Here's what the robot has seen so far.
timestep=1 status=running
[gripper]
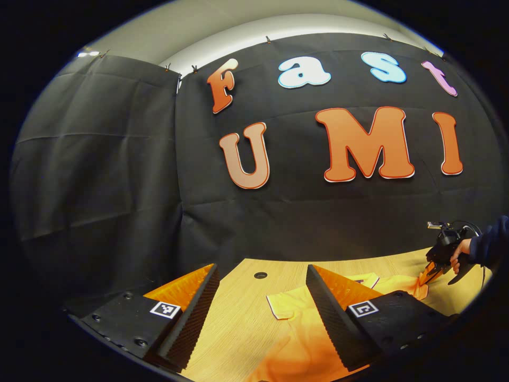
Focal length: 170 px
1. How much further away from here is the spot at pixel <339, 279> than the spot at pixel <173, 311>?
46 mm.
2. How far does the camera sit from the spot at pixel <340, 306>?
Looks like 69 mm.
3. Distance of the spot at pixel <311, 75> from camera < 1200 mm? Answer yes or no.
Yes
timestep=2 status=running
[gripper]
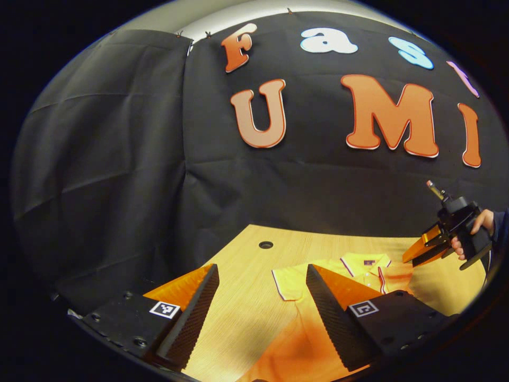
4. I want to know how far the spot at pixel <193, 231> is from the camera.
The spot at pixel <193, 231> sits about 836 mm away.
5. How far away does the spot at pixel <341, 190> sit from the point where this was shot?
Depth: 578 mm.
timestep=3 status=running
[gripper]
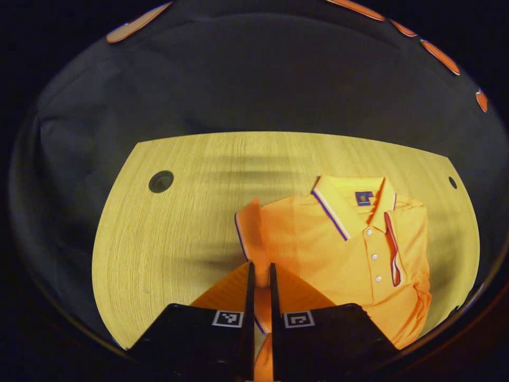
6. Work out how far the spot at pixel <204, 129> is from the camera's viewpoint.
Close to 367 mm.
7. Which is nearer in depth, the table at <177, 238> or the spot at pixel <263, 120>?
The closer one is the table at <177, 238>.
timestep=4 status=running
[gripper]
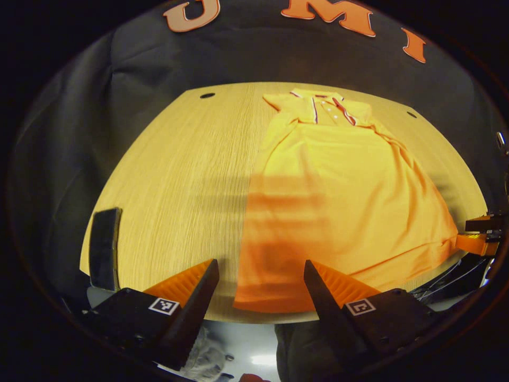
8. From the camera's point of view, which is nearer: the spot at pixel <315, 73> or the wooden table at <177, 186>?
The wooden table at <177, 186> is the nearer one.
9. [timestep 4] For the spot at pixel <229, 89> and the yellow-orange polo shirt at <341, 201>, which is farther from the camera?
The spot at pixel <229, 89> is further.
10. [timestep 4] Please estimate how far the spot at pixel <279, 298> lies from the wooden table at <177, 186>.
233 mm
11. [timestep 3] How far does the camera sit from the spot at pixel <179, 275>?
207 mm or so.
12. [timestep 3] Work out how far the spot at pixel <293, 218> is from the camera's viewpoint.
Depth: 252 mm.
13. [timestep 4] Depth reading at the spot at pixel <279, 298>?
148 mm.
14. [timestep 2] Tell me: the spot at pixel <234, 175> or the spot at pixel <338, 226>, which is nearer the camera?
The spot at pixel <338, 226>, it seems.
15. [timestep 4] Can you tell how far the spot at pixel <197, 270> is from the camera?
Around 124 mm.
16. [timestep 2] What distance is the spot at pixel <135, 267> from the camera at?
Somewhere near 536 mm.
